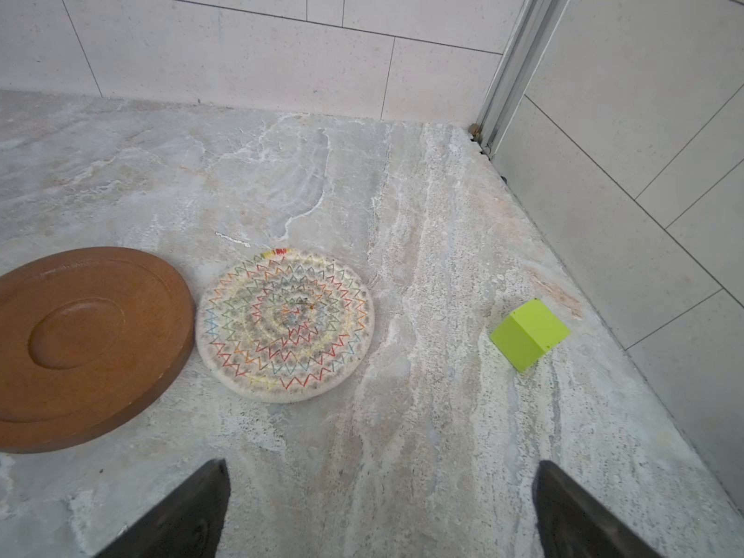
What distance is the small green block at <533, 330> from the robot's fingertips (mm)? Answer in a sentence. Right now, the small green block at <533, 330> is 147 mm from the gripper tips.
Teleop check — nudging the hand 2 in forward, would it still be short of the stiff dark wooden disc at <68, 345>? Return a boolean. true
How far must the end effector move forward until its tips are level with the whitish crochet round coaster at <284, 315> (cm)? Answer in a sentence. Measured along the approach axis, the fingertips are short of the whitish crochet round coaster at <284, 315> by 11.4 cm.
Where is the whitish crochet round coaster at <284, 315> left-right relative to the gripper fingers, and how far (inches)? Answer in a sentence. Lining my fingers up with the whitish crochet round coaster at <284, 315> takes a sideways move of 2.1 in left.
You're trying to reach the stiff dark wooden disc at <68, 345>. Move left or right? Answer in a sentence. The stiff dark wooden disc at <68, 345> lies to the gripper's left.
